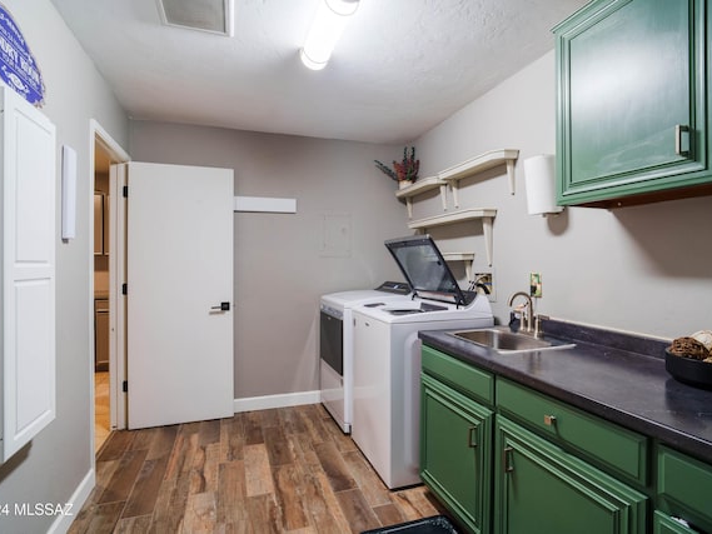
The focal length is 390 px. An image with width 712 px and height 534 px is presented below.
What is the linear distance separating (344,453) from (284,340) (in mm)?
1223

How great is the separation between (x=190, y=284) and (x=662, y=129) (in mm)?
3075

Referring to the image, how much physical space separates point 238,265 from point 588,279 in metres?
2.66

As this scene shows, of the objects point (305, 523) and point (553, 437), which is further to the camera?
point (305, 523)

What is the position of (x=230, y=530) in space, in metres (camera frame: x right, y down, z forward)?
(-0.60, 1.26, 1.90)

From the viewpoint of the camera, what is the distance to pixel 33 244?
1.40 meters

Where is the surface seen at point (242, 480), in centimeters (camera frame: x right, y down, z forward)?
(-67, 126, 234)

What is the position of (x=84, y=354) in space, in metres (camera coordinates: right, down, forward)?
(-1.48, 0.48, 2.17)

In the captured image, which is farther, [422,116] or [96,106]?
[422,116]

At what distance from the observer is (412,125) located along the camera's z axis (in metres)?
3.32

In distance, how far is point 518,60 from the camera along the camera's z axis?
86.5 inches

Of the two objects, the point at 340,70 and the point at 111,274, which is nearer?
the point at 340,70

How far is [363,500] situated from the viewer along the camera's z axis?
83.6 inches

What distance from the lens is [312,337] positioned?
11.9 ft

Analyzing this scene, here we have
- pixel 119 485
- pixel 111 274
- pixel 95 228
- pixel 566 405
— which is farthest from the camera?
pixel 95 228

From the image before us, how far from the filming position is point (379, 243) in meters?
3.84

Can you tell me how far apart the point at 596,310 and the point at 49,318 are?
7.66 ft

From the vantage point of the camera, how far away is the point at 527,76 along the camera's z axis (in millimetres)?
2249

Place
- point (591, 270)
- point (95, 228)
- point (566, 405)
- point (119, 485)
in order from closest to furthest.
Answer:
point (566, 405) < point (591, 270) < point (119, 485) < point (95, 228)

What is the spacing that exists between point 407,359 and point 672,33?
5.74 feet

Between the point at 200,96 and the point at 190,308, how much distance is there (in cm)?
160

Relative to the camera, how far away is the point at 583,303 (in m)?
1.92

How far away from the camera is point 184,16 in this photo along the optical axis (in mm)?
1825
